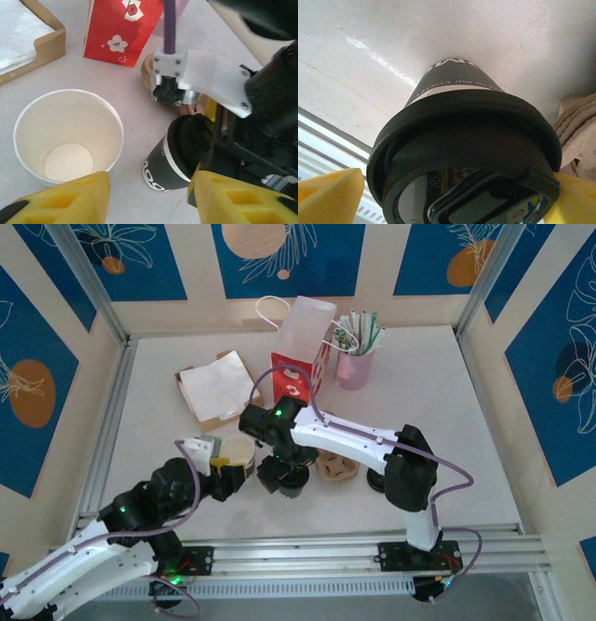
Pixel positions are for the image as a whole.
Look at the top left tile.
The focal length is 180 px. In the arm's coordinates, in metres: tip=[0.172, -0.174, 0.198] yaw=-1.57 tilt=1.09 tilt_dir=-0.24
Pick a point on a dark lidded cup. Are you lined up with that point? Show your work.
Dark lidded cup: pixel (170, 161)
Where the gripper would land if it went straight down: (93, 213)
Error right in the image ≈ 0.057 m
Error up in the image ≈ 0.042 m
Image right, in the arm's axes = (cos(yaw), sin(yaw)) = (cos(-1.57), sin(-1.57)) = (0.001, -1.000)
Image up, in the arm's axes = (-sin(yaw), cos(yaw)) = (1.000, 0.001)
Move = error right * image right + error up * image up = 0.057 * (0.001, -1.000) + 0.042 * (1.000, 0.001) = (0.042, -0.057) m
Target = tip + move = (0.172, -0.174) + (0.042, -0.057) = (0.214, -0.231) m
Length of the move = sqrt(0.042^2 + (-0.057)^2) = 0.071 m
Lined up (within 0.02 m)? 0.071 >= 0.02, so no
